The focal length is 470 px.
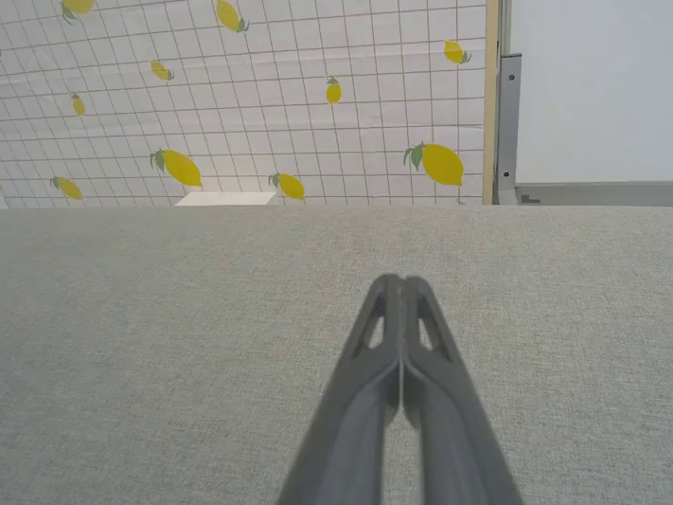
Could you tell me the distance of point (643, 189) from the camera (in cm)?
100.4

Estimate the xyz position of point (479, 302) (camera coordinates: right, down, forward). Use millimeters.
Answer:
(97, 34, 306)

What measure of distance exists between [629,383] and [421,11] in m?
0.73

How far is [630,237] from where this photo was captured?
0.36 meters

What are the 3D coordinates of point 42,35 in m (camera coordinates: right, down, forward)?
(-0.607, -0.450, 1.014)

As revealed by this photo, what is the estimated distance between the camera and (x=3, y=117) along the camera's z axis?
1166 mm

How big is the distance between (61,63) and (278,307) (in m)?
0.99

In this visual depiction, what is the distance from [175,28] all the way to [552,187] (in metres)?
0.88

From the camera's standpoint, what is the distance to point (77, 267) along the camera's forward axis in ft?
1.40

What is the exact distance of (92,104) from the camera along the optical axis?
3.536 feet

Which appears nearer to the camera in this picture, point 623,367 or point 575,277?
point 623,367

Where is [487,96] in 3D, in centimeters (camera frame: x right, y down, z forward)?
(27.9, -28.5, 82.7)

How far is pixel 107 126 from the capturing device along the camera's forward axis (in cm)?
109.8

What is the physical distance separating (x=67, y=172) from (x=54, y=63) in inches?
10.68

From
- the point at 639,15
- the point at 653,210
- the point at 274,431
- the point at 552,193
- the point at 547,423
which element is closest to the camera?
the point at 547,423

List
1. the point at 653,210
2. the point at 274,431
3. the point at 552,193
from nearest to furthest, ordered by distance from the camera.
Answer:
the point at 274,431, the point at 653,210, the point at 552,193

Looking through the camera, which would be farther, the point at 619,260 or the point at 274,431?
the point at 619,260

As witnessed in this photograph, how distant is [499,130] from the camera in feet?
3.27

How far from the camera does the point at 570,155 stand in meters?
1.01

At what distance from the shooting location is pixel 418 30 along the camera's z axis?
0.80 metres

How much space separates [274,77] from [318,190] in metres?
0.25

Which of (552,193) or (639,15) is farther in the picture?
(552,193)

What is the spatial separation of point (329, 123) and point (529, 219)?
2.014ft
